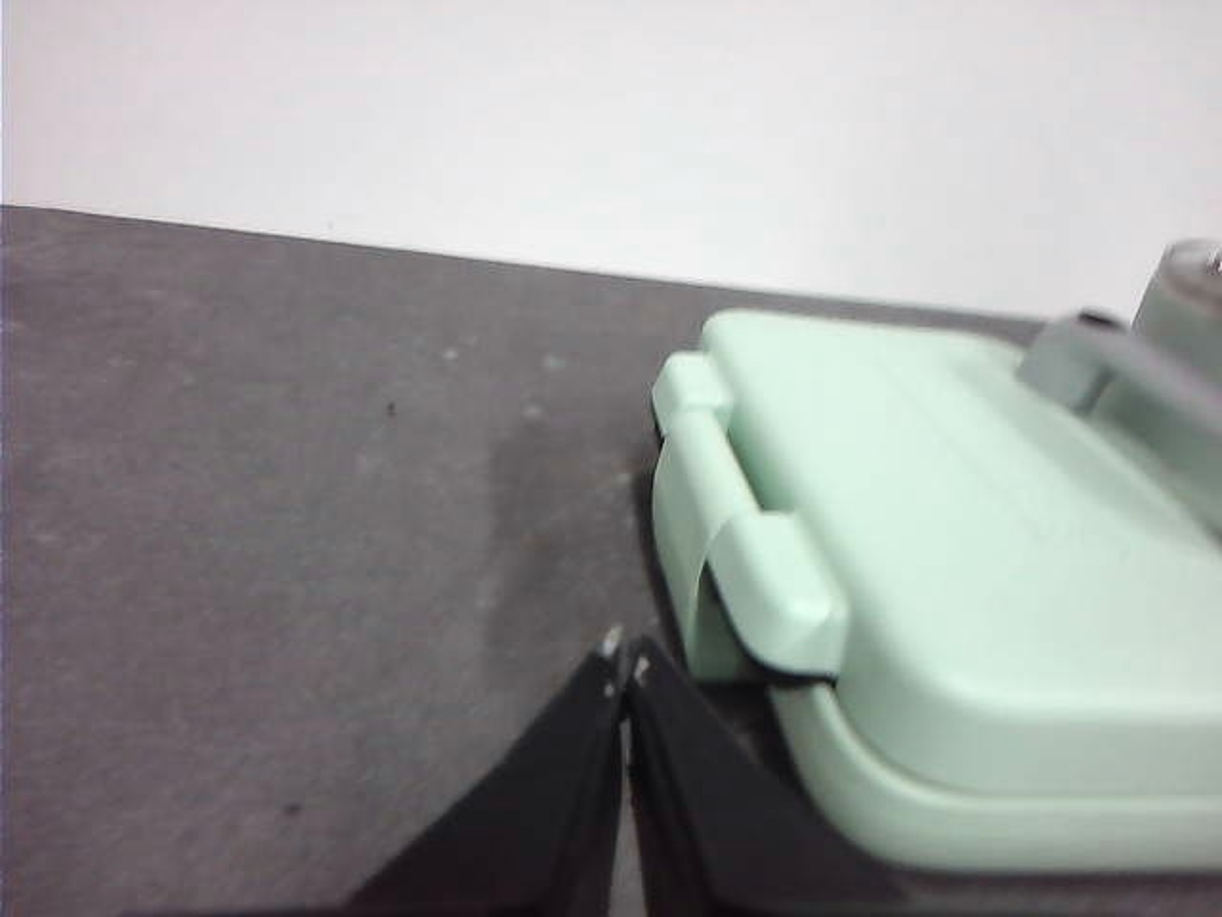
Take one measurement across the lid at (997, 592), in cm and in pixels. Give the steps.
True size ≈ 25.4 cm
Endpoints: (733, 311), (1184, 792)
Size in the image = sqrt((1184 - 733)^2 + (792 - 311)^2) = 659 px
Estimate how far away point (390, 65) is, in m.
0.618
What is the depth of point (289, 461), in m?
0.399
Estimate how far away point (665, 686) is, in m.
0.103
